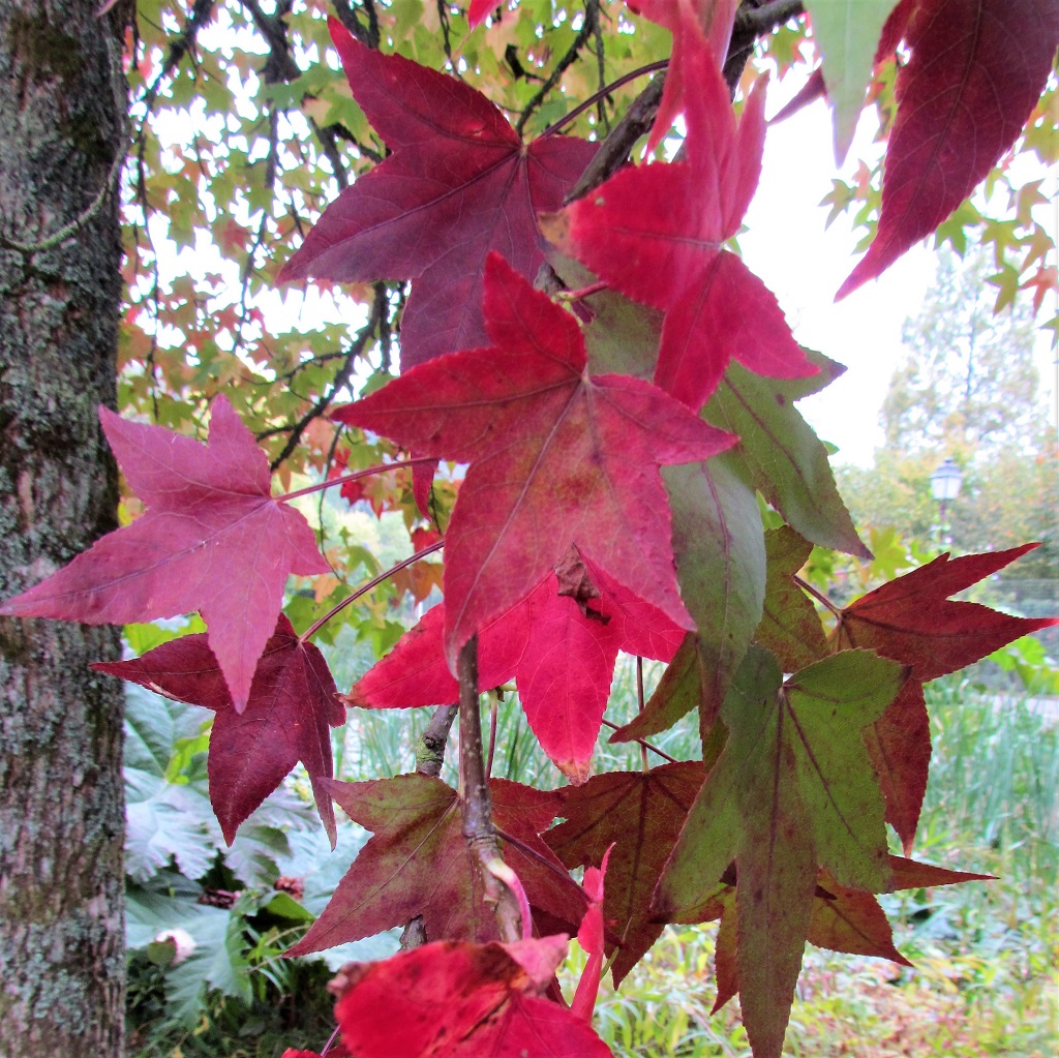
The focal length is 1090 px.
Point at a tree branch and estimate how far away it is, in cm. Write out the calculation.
Position in the image: (482, 800)
Endpoints: (460, 648), (505, 940)
Span in the image = sqrt((505 - 460)**2 + (940 - 648)**2) = 295 px
True span ~ 9.4 cm
Depth = focal length * true span / span in the image = 1090 * 9.4 / 295 = 34.7 cm
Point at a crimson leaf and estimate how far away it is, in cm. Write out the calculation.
Position in the image: (435, 197)
Endpoints: (426, 359), (442, 73)
Span in the image = sqrt((442 - 426)**2 + (359 - 73)**2) = 286 px
True span ~ 11.6 cm
Depth = focal length * true span / span in the image = 1090 * 11.6 / 286 = 44.2 cm
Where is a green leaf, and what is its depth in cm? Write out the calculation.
Position in the image: (786, 450)
Endpoints: (733, 361), (851, 554)
Span in the image = sqrt((851 - 733)**2 + (554 - 361)**2) = 226 px
True span ~ 8.5 cm
Depth = focal length * true span / span in the image = 1090 * 8.5 / 226 = 41.0 cm
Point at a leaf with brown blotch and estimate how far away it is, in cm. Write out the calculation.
Position in the image: (541, 460)
Endpoints: (465, 353), (681, 626)
Span in the image = sqrt((681 - 465)**2 + (626 - 353)**2) = 348 px
True span ~ 10.6 cm
Depth = focal length * true span / span in the image = 1090 * 10.6 / 348 = 33.2 cm
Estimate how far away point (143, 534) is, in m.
0.42
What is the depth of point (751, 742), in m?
0.41
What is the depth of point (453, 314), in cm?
43.0
